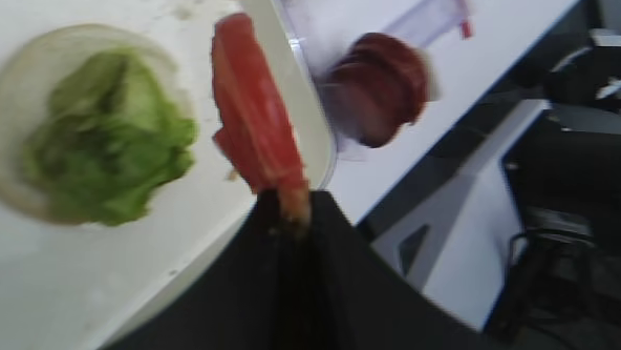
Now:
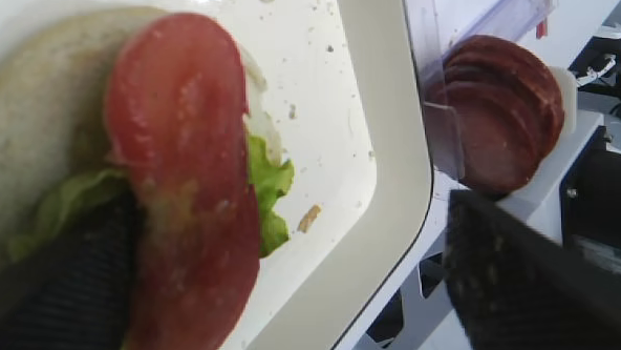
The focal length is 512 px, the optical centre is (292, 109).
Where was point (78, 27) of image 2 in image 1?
[55, 35]
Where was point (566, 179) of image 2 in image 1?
[508, 156]
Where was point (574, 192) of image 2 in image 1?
[515, 166]
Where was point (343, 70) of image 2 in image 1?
hidden
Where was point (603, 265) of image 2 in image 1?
[558, 231]
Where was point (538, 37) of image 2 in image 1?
[464, 37]
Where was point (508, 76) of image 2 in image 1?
[376, 57]
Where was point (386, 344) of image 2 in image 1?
hidden
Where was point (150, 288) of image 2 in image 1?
moved
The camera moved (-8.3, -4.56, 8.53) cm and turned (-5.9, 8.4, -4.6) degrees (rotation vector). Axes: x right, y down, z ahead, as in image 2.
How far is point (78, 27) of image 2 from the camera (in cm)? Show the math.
In image 1: (55, 35)
Lens distortion: small
Corrected for the turn = (55, 35) rotated by (5.9, -8.4, 4.6) degrees = (-41, -53)
Shift in x = -41 - 78 = -119 px
Pixels from centre = -41 - 292 = -333 px
Depth = (focal length × move right - pixels from centre × move ahead) / shift = (512 × (-8.3) - (-333) × 8.53) / (-119) = (-4249.6 - (-2840.49)) / (-119) = -1409.11 / (-119) = 11.8 cm
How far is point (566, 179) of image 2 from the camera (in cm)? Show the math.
In image 1: (508, 156)
Lens distortion: small
Corrected for the turn = (508, 156) rotated by (5.9, -8.4, 4.6) degrees = (421, 115)
Shift in x = 421 - 566 = -145 px
Pixels from centre = 421 - 292 = 129 px
Depth = (focal length × move right - pixels from centre × move ahead) / shift = (512 × (-8.3) - 129 × 8.53) / (-145) = (-4249.6 - 1100.37) / (-145) = -5349.97 / (-145) = 36.9 cm
